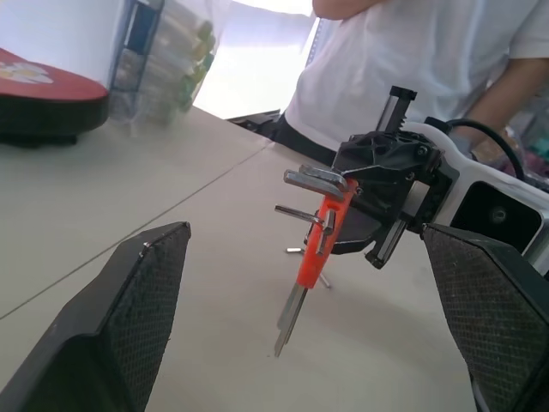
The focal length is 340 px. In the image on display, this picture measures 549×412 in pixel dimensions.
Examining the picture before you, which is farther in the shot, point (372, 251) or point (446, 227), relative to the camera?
point (372, 251)

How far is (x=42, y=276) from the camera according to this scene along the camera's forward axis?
10.50 inches

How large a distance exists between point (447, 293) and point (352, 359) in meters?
0.23

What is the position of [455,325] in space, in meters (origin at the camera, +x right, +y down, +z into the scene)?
(0.046, 0.030, 0.085)

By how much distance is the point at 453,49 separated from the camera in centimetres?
65.0

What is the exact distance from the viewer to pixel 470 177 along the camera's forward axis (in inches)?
7.10

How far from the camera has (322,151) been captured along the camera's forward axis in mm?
790

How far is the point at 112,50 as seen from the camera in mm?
521

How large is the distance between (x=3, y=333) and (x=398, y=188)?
26.8 centimetres

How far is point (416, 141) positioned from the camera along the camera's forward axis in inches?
7.12

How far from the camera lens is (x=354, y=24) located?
697mm

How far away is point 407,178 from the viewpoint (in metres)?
0.18

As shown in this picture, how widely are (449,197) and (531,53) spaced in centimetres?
67.7

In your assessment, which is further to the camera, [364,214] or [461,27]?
[461,27]

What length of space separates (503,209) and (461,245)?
0.12 metres

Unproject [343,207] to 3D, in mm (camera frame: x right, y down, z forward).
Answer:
(32, 0, 160)

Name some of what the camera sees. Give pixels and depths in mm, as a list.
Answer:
- white shirt (411,60): 667 mm

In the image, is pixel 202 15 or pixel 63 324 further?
pixel 202 15
